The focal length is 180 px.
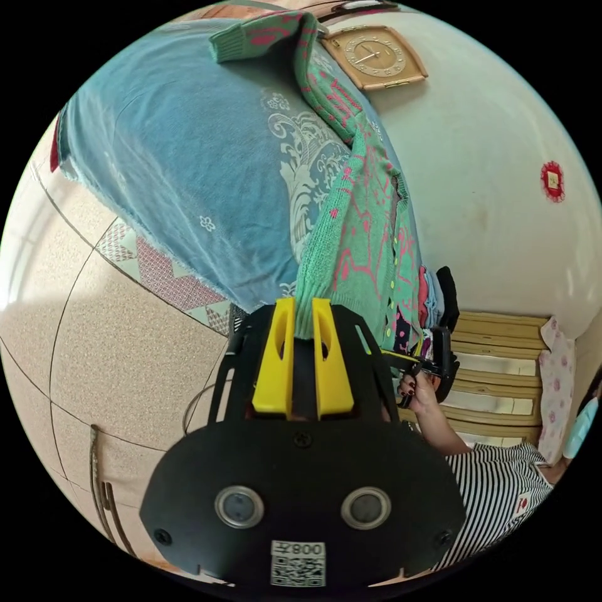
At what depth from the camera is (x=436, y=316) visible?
3.474ft

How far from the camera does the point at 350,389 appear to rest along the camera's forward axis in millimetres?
67

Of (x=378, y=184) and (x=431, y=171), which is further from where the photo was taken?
(x=431, y=171)

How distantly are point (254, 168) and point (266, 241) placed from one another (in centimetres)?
9.2

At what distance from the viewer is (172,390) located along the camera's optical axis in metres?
0.591

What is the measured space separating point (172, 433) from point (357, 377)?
100.5cm

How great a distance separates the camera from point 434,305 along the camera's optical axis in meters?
1.020

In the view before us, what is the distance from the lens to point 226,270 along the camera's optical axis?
0.267 m

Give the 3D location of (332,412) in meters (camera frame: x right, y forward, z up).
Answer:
(0.012, 0.062, -0.042)

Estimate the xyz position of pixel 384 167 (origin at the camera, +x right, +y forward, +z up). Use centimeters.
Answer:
(29.5, 47.9, 49.9)

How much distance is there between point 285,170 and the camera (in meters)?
0.196

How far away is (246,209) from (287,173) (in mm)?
86

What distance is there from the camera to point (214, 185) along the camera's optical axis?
148mm

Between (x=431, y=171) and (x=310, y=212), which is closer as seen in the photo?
(x=310, y=212)

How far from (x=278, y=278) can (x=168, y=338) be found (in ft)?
2.019

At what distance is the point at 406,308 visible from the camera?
0.604 m

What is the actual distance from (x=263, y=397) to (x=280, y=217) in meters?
0.199

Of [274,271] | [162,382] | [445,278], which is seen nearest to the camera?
[274,271]

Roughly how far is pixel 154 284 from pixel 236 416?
2.363 feet

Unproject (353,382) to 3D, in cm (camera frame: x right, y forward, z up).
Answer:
(2.2, 7.0, -3.3)

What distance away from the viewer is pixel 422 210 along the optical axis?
0.946m

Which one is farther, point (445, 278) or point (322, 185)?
point (445, 278)

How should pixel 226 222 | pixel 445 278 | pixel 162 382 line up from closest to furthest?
pixel 226 222 < pixel 162 382 < pixel 445 278
